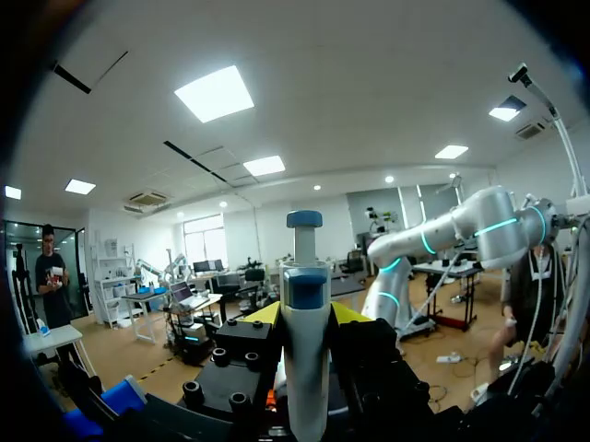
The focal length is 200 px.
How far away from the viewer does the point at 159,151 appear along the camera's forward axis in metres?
1.82

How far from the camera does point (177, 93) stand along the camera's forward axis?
1.07 metres

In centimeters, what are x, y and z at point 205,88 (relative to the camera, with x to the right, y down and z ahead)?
(-83.0, -118.3, 114.9)

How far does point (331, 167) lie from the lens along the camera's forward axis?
12.148 ft

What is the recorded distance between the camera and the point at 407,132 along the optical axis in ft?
7.89

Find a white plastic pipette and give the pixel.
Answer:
[304, 368]

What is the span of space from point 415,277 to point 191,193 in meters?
5.66

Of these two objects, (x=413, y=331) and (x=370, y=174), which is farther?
(x=370, y=174)

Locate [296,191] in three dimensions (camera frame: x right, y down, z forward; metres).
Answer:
(-0.203, -0.953, 4.637)

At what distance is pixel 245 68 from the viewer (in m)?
1.12

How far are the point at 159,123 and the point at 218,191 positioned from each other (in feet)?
8.19

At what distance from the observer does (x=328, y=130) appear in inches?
92.43

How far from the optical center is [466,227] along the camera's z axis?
329 millimetres

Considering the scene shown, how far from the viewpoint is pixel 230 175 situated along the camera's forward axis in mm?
3223

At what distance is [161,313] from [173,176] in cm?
319.3

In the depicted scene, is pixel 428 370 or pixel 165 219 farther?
pixel 165 219

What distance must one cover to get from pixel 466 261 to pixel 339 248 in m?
3.67

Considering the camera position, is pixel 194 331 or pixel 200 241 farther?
pixel 200 241
